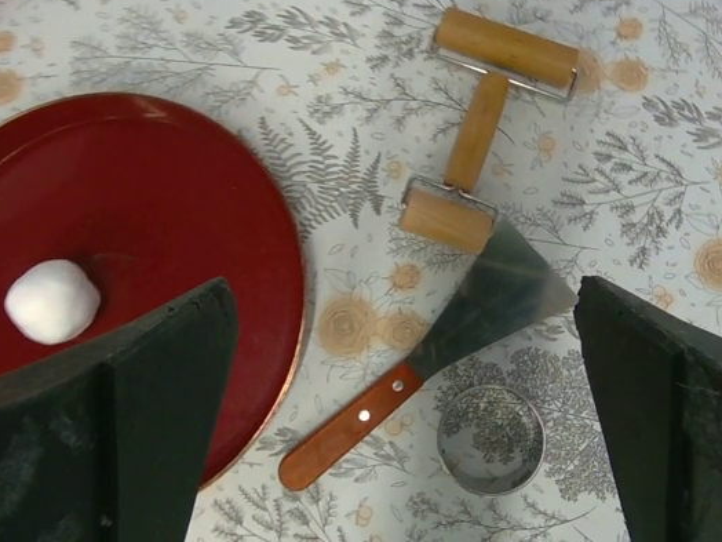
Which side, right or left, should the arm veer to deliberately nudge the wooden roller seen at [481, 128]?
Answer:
Right
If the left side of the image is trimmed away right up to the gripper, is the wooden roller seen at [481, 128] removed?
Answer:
No
